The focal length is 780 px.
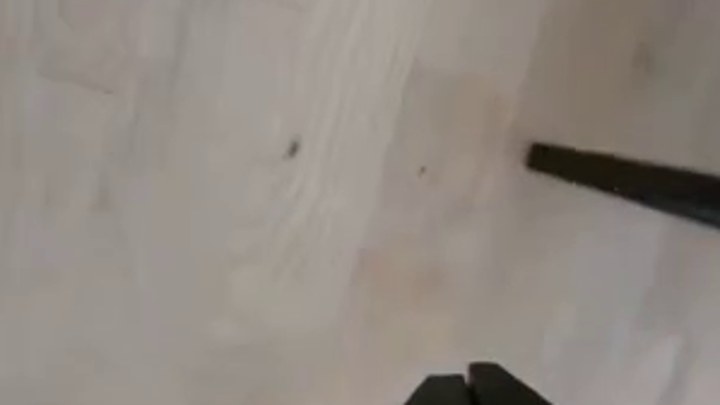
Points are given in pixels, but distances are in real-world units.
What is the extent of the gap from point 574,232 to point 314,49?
138 millimetres

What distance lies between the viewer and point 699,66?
0.340m

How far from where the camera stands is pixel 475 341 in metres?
0.321

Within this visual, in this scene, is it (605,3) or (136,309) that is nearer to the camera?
(136,309)

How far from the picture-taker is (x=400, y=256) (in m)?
0.300

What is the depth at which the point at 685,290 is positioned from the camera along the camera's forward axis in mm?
362

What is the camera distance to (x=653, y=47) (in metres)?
0.329

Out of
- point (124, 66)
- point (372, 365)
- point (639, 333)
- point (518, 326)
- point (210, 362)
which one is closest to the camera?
point (124, 66)

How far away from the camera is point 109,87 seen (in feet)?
0.818

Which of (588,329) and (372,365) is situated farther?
(588,329)

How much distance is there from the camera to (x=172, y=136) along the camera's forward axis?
26.0cm

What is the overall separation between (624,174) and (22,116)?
0.190m

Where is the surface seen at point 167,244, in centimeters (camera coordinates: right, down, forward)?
(-6.4, 1.5, 26.5)

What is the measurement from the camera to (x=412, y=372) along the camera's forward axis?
31.2cm

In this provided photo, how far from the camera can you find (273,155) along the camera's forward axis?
274 mm

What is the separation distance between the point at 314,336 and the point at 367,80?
0.314 feet

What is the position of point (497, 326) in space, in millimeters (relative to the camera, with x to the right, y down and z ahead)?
(58, 52, 324)

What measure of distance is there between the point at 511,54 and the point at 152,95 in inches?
5.31

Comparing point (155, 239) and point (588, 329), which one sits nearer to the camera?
point (155, 239)

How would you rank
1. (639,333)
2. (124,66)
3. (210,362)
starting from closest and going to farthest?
(124,66) < (210,362) < (639,333)

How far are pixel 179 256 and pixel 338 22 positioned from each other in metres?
0.096

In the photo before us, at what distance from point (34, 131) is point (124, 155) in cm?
2.7

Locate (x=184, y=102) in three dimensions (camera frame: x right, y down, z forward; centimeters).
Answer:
(-5.7, -3.2, 25.9)
